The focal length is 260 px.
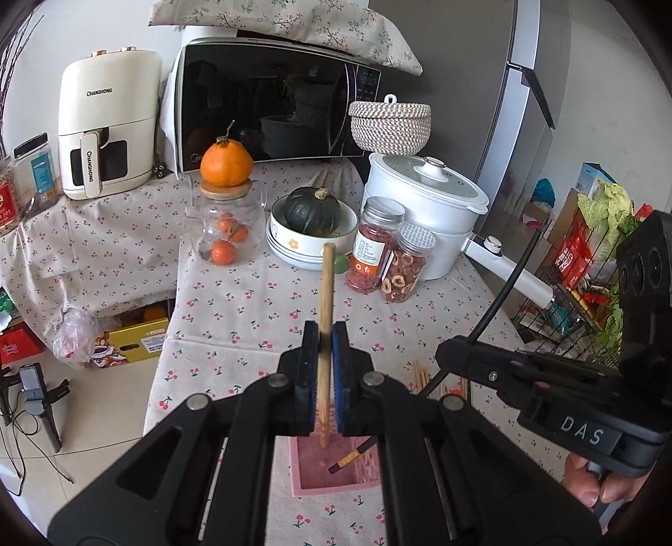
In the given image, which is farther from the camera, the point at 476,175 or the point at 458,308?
the point at 476,175

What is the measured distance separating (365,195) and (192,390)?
0.412 meters

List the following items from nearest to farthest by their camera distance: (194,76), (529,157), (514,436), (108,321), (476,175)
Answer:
1. (514,436)
2. (194,76)
3. (108,321)
4. (476,175)
5. (529,157)

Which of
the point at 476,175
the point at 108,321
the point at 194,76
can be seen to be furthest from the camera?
the point at 476,175

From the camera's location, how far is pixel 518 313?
0.511 metres

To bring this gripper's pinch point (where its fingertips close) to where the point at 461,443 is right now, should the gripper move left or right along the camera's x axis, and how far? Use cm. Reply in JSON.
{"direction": "right", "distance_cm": 3.5}

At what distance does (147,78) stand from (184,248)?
1.171 ft

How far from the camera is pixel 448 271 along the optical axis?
1.639 feet

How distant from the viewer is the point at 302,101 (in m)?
0.452

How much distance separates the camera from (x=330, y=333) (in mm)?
123

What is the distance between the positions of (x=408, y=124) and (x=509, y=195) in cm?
48.4

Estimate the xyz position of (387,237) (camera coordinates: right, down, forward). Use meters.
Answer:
(0.088, -0.037, 0.354)

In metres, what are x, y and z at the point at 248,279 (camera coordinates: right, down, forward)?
(-0.120, 0.024, 0.391)

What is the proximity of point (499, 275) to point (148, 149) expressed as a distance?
715 mm

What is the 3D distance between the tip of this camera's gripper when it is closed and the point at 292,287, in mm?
273

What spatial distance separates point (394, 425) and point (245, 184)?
38.5 centimetres

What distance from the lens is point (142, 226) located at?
0.432 metres

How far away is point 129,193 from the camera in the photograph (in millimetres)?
388

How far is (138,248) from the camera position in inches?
17.24

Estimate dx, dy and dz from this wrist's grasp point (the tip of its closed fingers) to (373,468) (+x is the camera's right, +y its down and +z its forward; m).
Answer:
(0.051, 0.177, 0.072)

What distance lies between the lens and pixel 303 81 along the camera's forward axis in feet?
1.378

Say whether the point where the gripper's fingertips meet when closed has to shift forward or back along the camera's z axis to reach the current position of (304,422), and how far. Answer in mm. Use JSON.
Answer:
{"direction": "back", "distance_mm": 66}

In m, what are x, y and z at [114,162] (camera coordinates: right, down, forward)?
(-0.394, -0.191, 0.335)

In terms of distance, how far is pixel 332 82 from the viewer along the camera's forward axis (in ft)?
1.481

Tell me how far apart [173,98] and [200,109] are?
0.197ft

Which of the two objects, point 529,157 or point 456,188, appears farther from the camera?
point 529,157

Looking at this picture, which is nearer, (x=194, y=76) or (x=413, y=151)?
(x=194, y=76)
